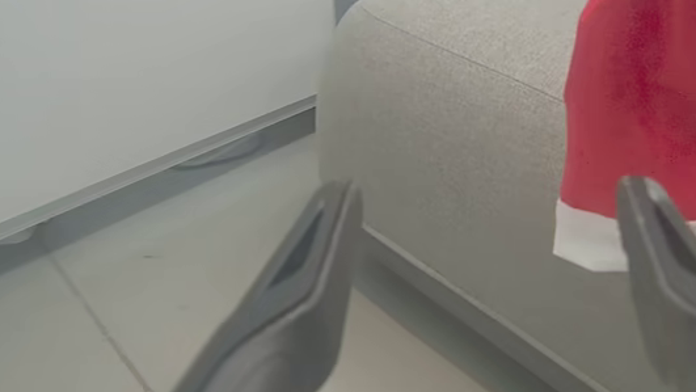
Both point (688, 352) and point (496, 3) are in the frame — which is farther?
point (496, 3)

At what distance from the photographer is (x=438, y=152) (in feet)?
1.708

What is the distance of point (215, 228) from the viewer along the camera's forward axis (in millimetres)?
826

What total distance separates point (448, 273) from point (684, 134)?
390 mm

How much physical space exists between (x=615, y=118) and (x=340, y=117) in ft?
1.369

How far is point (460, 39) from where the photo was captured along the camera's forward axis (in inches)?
19.77

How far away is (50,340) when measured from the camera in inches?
28.06

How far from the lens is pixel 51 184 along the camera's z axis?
767 millimetres

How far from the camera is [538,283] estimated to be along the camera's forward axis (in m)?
0.491

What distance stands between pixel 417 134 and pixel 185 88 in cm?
38.1

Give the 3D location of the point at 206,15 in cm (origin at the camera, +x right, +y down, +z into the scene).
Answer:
(-16.2, -21.0, 77.4)

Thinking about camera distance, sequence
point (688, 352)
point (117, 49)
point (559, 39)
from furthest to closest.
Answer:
point (117, 49)
point (559, 39)
point (688, 352)

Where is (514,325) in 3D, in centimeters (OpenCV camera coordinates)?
(13.9, 11.0, 54.0)

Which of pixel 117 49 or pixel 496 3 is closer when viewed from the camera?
pixel 496 3

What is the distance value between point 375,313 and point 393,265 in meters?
0.069

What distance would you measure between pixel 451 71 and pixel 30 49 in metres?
0.420

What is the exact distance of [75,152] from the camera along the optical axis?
2.505ft

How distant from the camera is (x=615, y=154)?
0.217m

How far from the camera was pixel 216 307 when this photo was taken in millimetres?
734

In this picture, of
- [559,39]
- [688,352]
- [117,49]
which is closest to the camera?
[688,352]

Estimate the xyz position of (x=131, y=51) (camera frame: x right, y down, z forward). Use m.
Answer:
(-0.229, -0.157, 0.742)

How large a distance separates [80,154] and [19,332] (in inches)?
7.30
